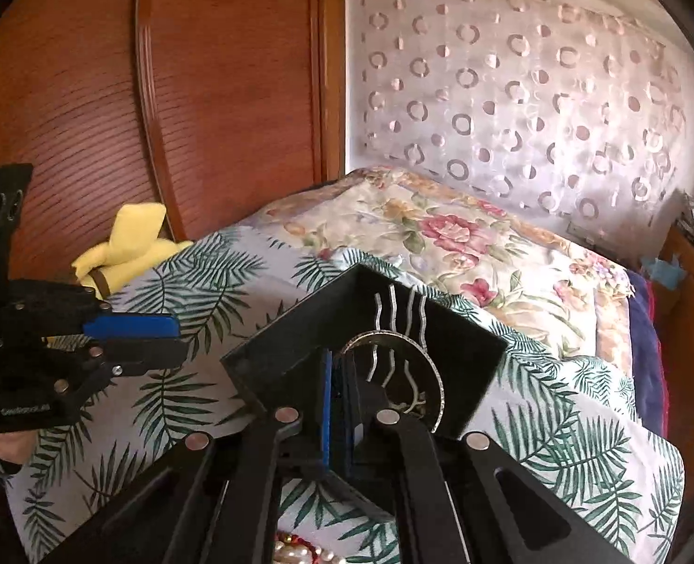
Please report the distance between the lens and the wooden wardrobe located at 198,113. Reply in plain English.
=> 67.8cm.
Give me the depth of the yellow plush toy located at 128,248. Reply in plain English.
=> Looks like 46.5cm.
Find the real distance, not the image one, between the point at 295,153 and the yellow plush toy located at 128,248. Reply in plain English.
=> roughly 81.5cm
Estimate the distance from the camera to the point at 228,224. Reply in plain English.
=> 96.5cm or so.
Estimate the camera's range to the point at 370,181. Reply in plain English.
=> About 116.2cm from the camera.
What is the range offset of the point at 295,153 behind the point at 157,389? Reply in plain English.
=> 90.4cm.
